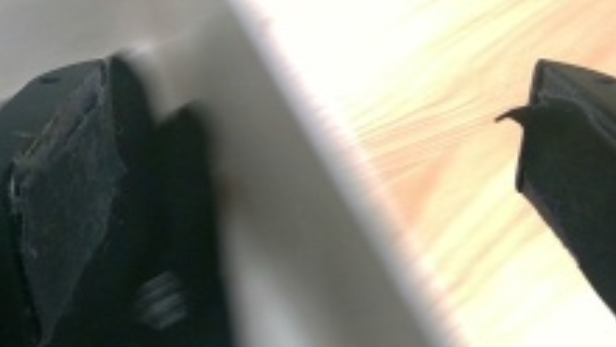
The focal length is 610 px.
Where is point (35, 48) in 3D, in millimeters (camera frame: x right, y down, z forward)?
(-110, -50, 235)

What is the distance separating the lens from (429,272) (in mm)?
272

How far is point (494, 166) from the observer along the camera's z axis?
29.3 cm

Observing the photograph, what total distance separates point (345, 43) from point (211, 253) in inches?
4.84

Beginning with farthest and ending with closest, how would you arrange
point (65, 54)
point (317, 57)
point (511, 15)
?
point (511, 15), point (317, 57), point (65, 54)

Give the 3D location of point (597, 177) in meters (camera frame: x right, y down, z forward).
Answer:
(0.041, 0.000, 0.088)

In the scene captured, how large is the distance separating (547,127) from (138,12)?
194 millimetres

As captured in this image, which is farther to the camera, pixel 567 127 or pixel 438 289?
pixel 438 289

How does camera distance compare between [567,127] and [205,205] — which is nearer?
[567,127]

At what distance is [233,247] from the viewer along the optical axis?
25.8 centimetres

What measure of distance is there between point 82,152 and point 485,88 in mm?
251

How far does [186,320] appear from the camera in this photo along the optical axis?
0.811 feet

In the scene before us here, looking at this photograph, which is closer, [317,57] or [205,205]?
[205,205]

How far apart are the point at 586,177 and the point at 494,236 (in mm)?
198

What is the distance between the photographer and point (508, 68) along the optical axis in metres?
0.31

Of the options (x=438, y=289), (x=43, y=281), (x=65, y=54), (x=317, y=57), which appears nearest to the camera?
(x=43, y=281)

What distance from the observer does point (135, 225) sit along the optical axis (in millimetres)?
253

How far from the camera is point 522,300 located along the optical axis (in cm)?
27.5

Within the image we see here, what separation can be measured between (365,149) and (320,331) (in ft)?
0.29

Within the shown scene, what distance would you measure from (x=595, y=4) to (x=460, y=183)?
139mm

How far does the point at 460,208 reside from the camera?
283 mm

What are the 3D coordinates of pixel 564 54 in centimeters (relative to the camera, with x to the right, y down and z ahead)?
(13.4, -6.3, 32.0)

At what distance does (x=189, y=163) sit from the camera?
26.4 cm
